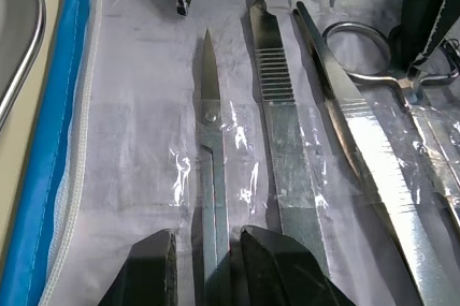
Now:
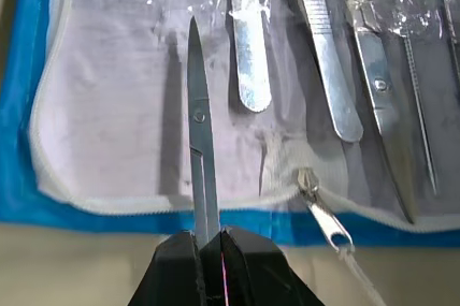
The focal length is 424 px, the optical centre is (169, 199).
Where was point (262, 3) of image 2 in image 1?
[316, 179]
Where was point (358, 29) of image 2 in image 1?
[454, 200]
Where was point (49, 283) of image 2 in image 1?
out of view
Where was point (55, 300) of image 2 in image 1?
out of view
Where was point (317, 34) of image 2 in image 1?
[398, 214]
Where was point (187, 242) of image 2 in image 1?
on the gripper
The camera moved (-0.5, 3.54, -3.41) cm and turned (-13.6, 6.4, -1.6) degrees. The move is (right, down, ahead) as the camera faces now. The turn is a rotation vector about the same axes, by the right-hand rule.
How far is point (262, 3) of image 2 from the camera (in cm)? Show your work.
Match in image 1: (316, 179)
Lens distortion: small
With the camera's turn undone = (316, 179) rotated by (13.6, -6.4, 1.6) degrees = (271, 81)
Shift in y = 81 - 3 = 78 px
Pixels from centre = 81 - 199 = -118 px
Depth = (focal length * move down - pixels from centre * move ahead) / shift = (424 * 3.54 - (-118) * (-3.41)) / 78 = (1500.96 - 402.38) / 78 = 1098.58 / 78 = 14.1 cm
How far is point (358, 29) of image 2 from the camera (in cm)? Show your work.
Match in image 1: (454, 200)
Lens distortion: small
With the camera's turn undone = (454, 200) rotated by (13.6, -6.4, 1.6) degrees = (397, 108)
Shift in y = 108 - 29 = 79 px
Pixels from centre = 108 - 199 = -91 px
Depth = (focal length * move down - pixels from centre * move ahead) / shift = (424 * 3.54 - (-91) * (-3.41)) / 79 = (1500.96 - 310.31) / 79 = 1190.65 / 79 = 15.1 cm
